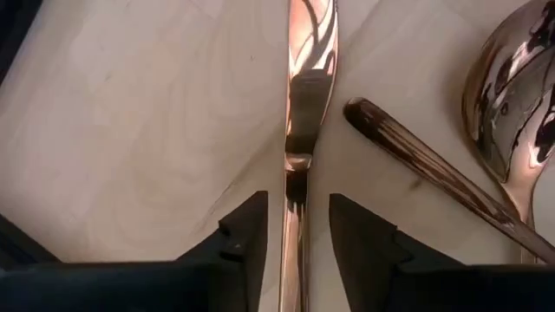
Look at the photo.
### in the cam frame, jaws up or down toward the knife at (315, 22)
up

### Please say if the spoon at (507, 98) is on the left or right of the tool.
right

### How far do I need to slide sideways to line up with the knife at (315, 22), in cm?
right by 0.3

### Estimate depth: the knife at (315, 22). Measure in cm. Leave out the unit.
10.6

